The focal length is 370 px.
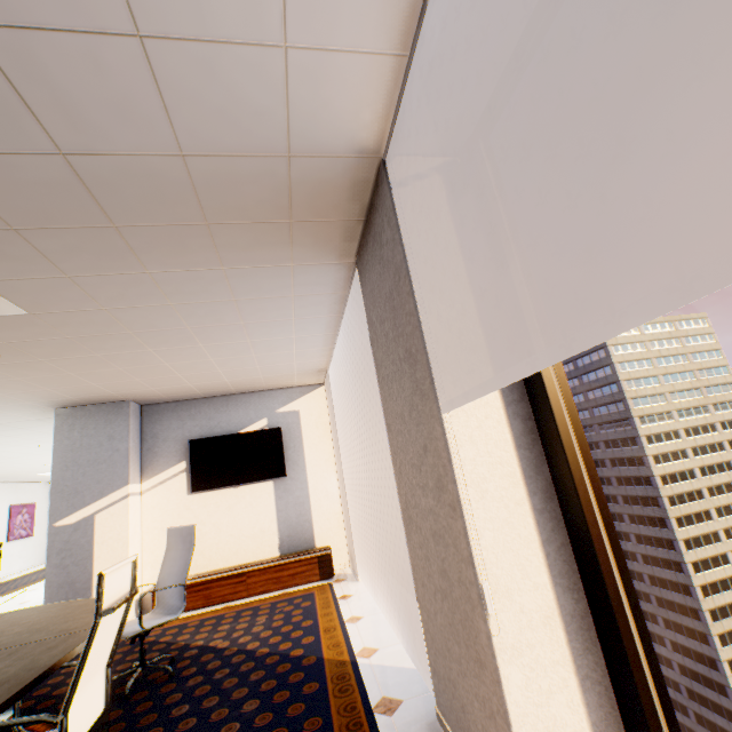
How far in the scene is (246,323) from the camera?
12.0 feet

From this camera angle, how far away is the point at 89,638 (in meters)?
1.61

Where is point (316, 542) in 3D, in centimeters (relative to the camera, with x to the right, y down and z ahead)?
(-79, 280, 579)

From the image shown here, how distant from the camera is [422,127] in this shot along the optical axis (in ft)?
5.99

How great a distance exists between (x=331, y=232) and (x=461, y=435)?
5.43 ft

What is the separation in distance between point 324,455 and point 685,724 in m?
99.1

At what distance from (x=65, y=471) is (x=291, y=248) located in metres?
5.05

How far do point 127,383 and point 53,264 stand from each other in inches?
112

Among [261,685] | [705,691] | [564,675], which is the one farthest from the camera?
[705,691]

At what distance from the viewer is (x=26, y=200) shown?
72.9 inches

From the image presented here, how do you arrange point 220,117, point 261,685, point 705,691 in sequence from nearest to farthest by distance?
point 220,117
point 261,685
point 705,691

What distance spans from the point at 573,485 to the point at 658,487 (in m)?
81.1

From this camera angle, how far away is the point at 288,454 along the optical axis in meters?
6.11

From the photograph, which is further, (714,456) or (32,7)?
(714,456)

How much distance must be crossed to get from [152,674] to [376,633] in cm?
202

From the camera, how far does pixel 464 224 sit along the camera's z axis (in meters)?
1.92

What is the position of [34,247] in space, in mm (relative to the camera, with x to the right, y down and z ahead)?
(-1965, -702, 2172)

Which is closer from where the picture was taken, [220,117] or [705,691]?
[220,117]

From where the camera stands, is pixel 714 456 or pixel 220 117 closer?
pixel 220 117

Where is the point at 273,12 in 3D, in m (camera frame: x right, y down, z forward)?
(-0.32, -1.24, 1.28)

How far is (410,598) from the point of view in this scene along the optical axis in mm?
3994

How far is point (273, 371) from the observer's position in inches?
211

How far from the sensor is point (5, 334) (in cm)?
308
